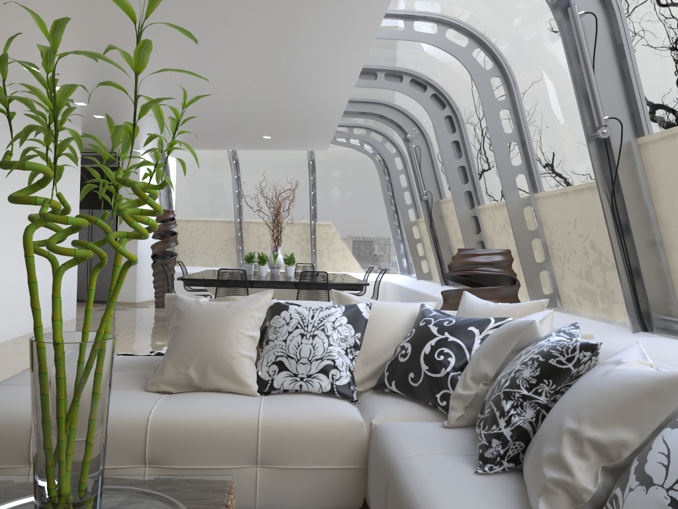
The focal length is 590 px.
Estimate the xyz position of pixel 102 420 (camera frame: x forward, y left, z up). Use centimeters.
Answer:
(147, 59, -42)

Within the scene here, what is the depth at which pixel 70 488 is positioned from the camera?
142cm

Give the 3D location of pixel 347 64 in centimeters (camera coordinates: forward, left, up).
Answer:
(544, -8, 176)

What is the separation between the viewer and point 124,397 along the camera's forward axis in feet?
8.66

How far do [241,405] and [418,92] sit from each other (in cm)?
498

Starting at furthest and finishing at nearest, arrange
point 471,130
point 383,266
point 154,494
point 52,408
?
point 383,266 > point 471,130 > point 154,494 > point 52,408

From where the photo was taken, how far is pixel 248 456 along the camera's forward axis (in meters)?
2.46

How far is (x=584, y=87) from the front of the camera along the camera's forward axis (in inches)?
144

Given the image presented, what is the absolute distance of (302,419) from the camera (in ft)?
8.24

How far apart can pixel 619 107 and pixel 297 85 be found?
3496mm

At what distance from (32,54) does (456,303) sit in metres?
4.45

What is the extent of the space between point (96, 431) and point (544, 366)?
134 cm

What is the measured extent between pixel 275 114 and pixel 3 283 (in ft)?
12.5

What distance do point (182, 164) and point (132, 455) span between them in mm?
1535

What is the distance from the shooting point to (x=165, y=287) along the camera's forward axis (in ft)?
35.3

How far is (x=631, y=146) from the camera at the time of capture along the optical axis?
3610 mm

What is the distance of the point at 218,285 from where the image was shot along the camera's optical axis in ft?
23.6

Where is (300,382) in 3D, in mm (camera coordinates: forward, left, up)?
(2783, 184, -604)

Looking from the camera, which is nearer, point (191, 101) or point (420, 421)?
point (191, 101)

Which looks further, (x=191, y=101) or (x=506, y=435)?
(x=506, y=435)

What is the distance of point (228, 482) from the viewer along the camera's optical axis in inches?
74.6

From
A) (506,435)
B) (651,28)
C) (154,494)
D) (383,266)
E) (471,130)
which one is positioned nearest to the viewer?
(154,494)

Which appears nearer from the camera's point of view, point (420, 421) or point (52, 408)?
point (52, 408)
